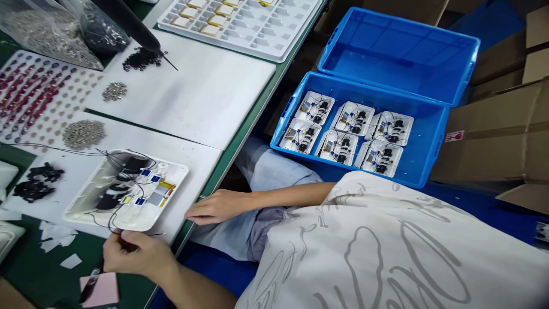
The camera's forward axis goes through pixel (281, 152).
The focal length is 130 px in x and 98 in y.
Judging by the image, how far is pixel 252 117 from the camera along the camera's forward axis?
33.3 cm

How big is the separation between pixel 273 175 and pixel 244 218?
211 mm

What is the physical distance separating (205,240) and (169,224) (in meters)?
0.23

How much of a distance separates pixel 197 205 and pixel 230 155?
0.495 feet

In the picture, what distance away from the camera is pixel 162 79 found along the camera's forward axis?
318mm

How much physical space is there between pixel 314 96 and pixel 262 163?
0.47 meters

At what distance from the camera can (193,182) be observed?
302 millimetres

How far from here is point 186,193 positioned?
0.975ft

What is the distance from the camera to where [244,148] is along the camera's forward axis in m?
0.50

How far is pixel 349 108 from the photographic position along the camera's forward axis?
23.77 inches

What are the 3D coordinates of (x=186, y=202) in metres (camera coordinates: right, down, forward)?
(-0.211, 0.147, 0.298)

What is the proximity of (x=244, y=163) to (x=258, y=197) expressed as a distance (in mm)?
218

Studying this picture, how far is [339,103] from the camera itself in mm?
618

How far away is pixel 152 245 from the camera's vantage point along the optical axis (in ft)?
0.83

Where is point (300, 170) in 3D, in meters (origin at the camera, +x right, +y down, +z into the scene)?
(0.067, 0.082, 0.481)

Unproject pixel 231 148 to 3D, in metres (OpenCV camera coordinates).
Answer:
(-0.121, -0.015, 0.325)

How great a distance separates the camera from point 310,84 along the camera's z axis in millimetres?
576

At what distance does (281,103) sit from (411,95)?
1.747ft
